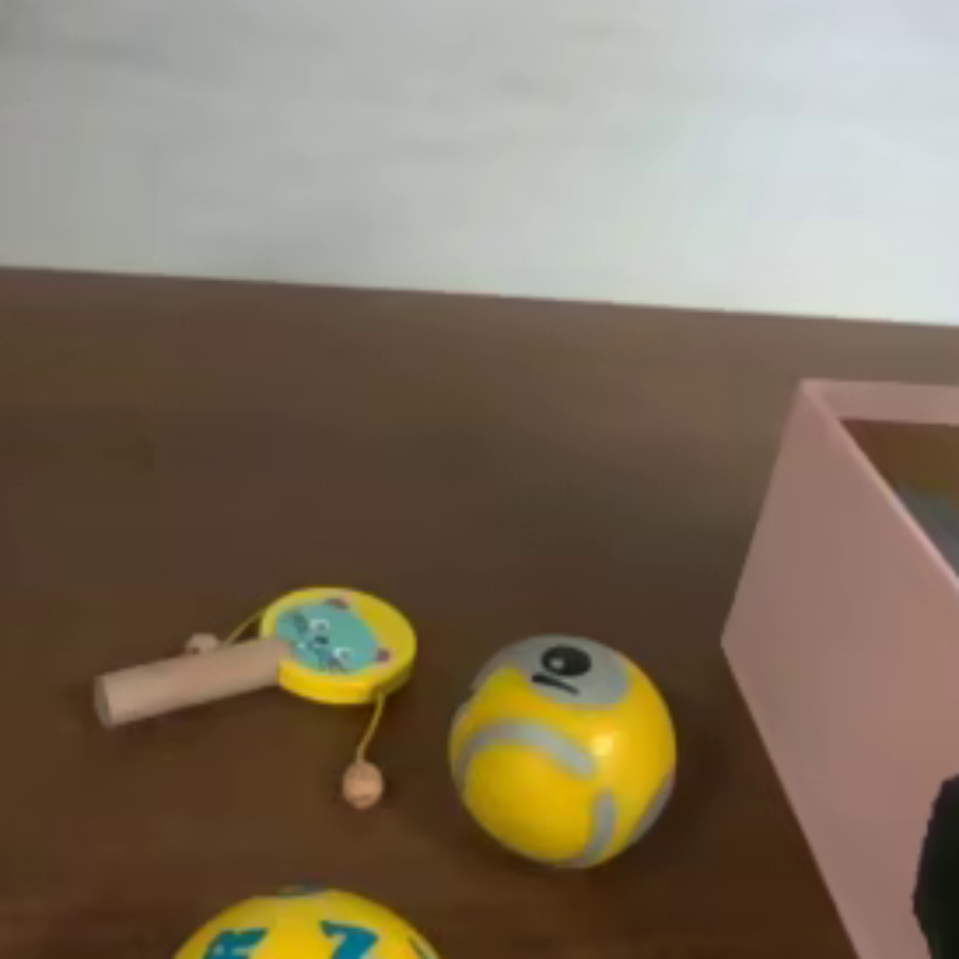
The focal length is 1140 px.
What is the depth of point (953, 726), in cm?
24.9
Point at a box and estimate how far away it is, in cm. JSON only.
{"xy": [897, 701], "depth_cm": 27.2}
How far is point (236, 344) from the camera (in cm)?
55.2
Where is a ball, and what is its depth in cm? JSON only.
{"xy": [565, 736], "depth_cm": 27.4}
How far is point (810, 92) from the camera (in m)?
0.58
